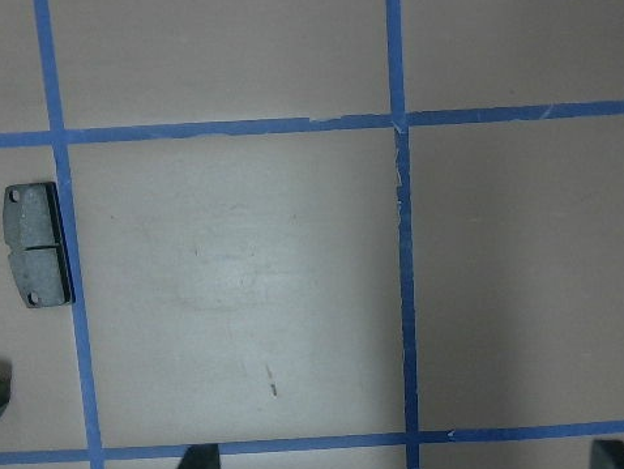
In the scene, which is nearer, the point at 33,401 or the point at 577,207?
the point at 577,207

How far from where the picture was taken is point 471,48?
1.356 ft

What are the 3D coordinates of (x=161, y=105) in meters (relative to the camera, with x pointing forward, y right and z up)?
(0.432, -0.105, 0.090)

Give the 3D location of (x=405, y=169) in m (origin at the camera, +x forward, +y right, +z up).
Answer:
(0.428, 0.067, 0.047)

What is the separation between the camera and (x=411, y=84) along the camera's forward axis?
0.419m

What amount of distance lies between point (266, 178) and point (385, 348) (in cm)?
15.3

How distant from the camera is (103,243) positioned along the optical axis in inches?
17.66

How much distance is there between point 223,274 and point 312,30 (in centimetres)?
18.4

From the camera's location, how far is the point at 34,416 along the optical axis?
472mm

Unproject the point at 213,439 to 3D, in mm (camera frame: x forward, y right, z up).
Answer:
(467, -75, -156)

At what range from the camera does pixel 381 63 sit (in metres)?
0.419

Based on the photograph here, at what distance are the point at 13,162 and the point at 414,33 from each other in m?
0.296

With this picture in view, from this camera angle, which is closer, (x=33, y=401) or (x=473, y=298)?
(x=473, y=298)

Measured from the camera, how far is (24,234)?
0.440m

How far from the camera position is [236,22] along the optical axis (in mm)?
421

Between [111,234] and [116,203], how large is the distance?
0.076 ft

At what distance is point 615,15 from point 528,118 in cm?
9.1

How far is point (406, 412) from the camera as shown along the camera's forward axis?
1.492 ft

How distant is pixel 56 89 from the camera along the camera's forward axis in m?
0.435

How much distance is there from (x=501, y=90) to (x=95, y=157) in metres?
0.289
